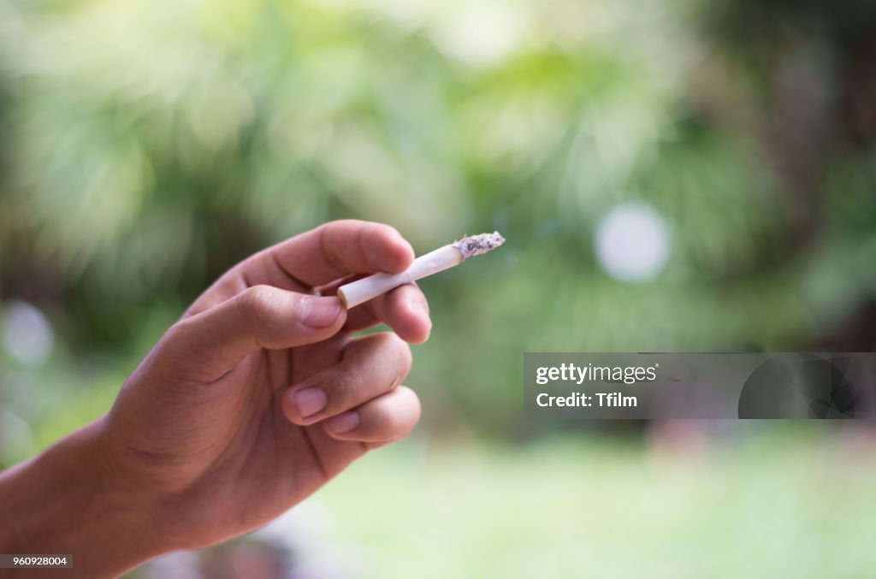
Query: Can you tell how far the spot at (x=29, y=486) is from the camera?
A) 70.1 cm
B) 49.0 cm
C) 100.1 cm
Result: B
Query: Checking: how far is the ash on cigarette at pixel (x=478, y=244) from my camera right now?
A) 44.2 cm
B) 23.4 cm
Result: A
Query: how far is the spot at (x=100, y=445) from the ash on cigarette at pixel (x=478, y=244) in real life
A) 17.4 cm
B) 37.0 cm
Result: A
